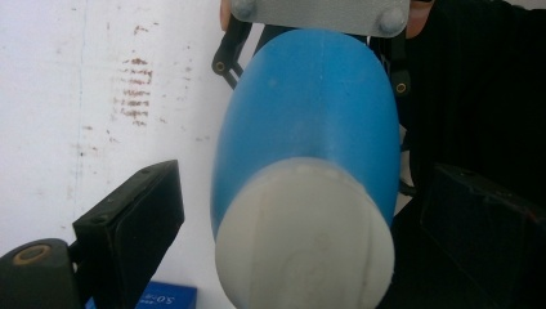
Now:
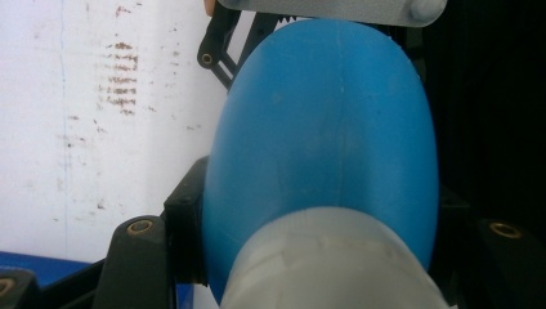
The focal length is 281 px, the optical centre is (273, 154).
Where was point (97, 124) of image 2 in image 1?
[109, 134]
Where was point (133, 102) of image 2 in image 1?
[145, 114]
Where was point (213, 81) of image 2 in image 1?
[221, 94]
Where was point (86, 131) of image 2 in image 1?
[99, 141]
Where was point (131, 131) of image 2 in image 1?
[142, 142]
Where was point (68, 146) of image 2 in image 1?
[81, 155]
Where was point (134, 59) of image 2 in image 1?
[149, 74]
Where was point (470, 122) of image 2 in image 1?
[467, 139]
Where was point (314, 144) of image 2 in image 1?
moved
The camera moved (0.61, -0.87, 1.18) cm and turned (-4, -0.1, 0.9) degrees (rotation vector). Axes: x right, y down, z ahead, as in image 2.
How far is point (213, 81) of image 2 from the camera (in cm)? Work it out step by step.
Same point in image 1: (221, 94)
Lens distortion: small
Without the rotation = (221, 94) rotated by (4, 0.1, -0.9) degrees = (219, 74)
Shift in y = 74 − 81 = -7 px, too small to triangulate
Depth ≈ 28.9 cm
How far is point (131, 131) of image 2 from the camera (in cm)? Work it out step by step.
Same point in image 1: (142, 142)
Lens distortion: small
Without the rotation = (142, 142) rotated by (4, 0.1, -0.9) degrees = (142, 124)
Shift in x = 142 − 131 = 11 px
Pixels from centre = 142 − 273 = -131 px
Depth = (focal length × move right − pixels from centre × move ahead) / shift = (281 × 0.61 − (-131) × 1.18) / 11 = (171.41 − (-154.58)) / 11 = 325.99 / 11 = 29.6 cm
